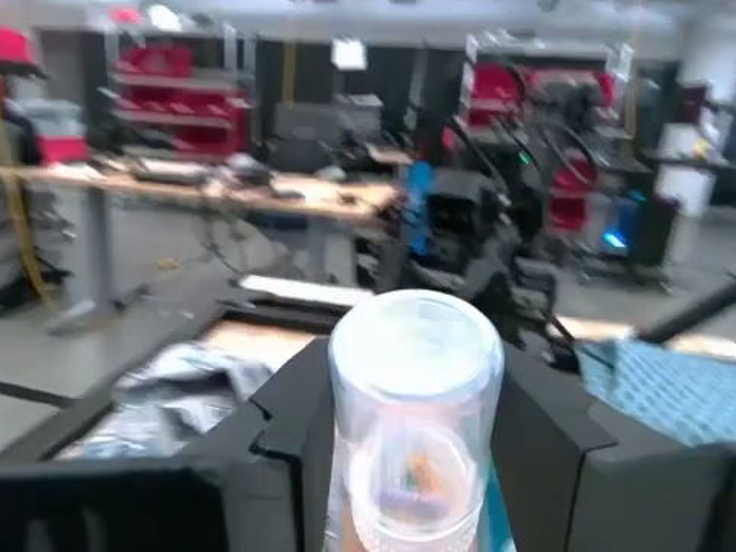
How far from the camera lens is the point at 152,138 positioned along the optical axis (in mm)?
4357

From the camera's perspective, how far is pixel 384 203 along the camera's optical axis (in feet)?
6.64

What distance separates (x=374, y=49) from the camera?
4.21 metres

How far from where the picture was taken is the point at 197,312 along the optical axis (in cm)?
266.6

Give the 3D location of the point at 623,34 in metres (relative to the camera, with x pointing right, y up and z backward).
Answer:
(2.145, 2.033, -4.201)

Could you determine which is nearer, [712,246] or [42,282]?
[42,282]

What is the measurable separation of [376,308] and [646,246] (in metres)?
4.08

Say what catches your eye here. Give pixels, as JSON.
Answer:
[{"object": "clear vial", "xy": [414, 402]}]

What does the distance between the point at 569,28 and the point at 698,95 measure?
3.936 feet

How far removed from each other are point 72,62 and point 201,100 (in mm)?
1354

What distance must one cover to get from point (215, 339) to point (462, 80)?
387.4 cm

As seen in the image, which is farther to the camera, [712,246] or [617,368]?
[712,246]

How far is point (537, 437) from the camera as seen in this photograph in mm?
76

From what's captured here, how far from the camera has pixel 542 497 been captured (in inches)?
2.95

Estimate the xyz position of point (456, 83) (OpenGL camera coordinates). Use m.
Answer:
(0.710, 1.558, -4.037)

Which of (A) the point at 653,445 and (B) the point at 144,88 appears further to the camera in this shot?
(B) the point at 144,88

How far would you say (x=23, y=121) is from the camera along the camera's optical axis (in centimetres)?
212.0

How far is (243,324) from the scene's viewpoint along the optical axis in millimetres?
660
